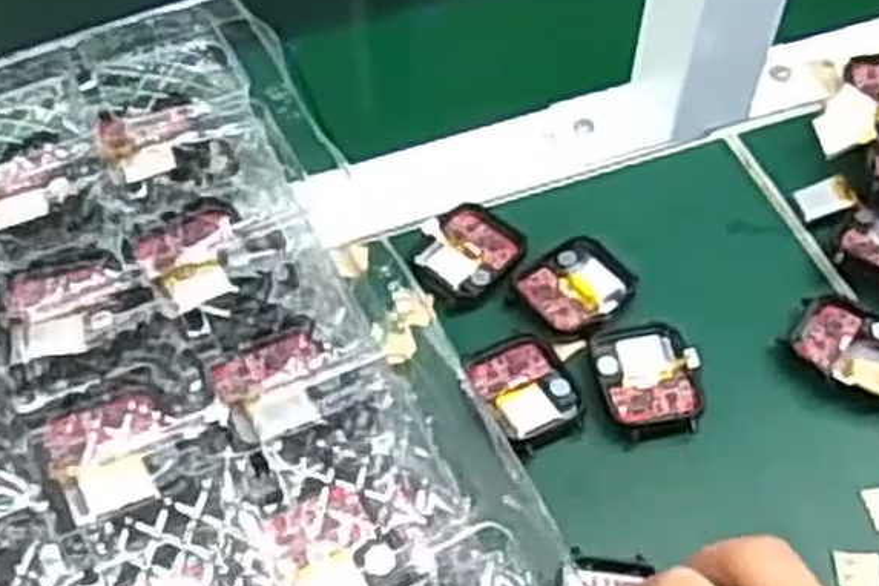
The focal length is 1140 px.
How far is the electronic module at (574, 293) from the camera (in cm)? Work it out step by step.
Edge pixels: (538, 321), (609, 251)
Actual span ~ 4.0 cm
Apparent span = sqrt((609 - 538)**2 + (321 - 251)**2) = 100 px
Depth = focal length * actual span / apparent span = 1140 * 4.0 / 100 = 45.6 cm
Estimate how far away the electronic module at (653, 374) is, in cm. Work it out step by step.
Edge pixels: (589, 366), (700, 366)
Actual span ~ 4.2 cm
Apparent span = 700 - 589 = 111 px
Depth = focal length * actual span / apparent span = 1140 * 4.2 / 111 = 43.1 cm
